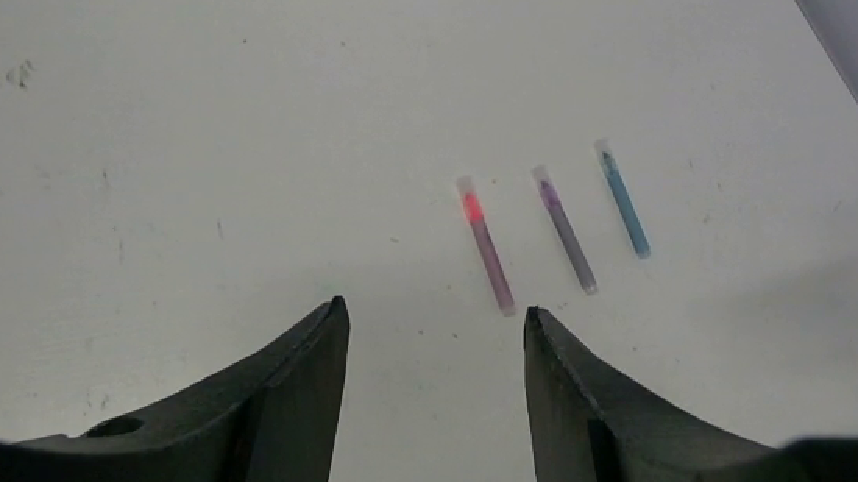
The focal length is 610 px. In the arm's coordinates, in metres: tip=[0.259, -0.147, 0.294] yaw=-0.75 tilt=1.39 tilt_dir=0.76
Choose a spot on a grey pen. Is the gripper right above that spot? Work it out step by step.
Grey pen: pixel (545, 186)
Where the gripper would land: (318, 473)
Error right in the picture ≈ 0.163 m
Error up in the picture ≈ 0.246 m
Picture right, in the arm's axes = (cos(yaw), sin(yaw)) = (cos(-0.75), sin(-0.75)) = (0.732, -0.682)
Picture up, in the arm's axes = (-sin(yaw), cos(yaw)) = (0.682, 0.732)
Move = error right × picture right + error up × picture up = 0.163 × (0.732, -0.682) + 0.246 × (0.682, 0.732) = (0.287, 0.069) m
Target = tip + move = (0.259, -0.147) + (0.287, 0.069) = (0.546, -0.078) m
Distance to move = √(0.287² + 0.069²) = 0.295 m
Lined up (within 0.02 m)? 0.295 ≥ 0.02, so no
